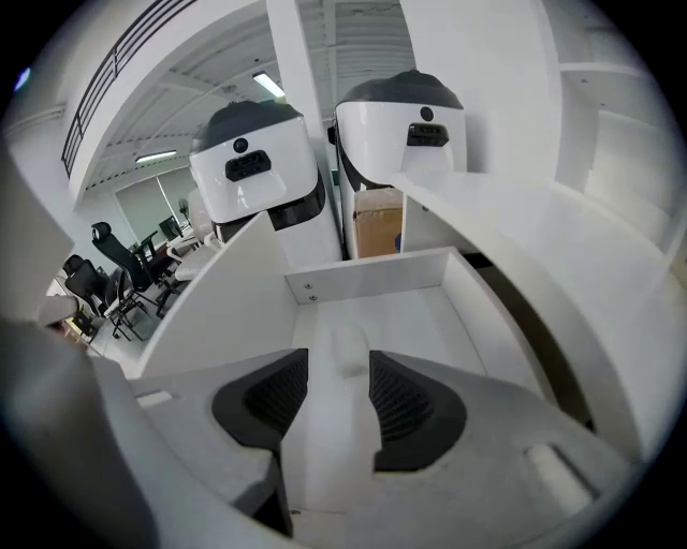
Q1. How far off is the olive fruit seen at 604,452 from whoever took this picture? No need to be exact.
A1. No olive fruit in view, so I can't say.

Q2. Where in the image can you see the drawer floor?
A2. 429,321

